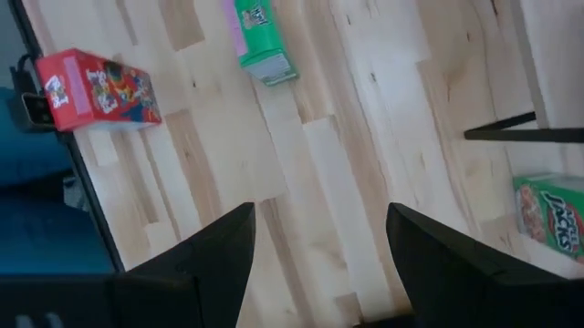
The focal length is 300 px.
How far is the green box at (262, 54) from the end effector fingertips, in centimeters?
19.4 centimeters.
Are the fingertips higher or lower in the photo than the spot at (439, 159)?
Lower.
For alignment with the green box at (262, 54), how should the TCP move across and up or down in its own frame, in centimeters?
3.9 centimeters left, then 5.7 centimeters up.
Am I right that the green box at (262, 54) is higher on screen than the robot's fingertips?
Yes.
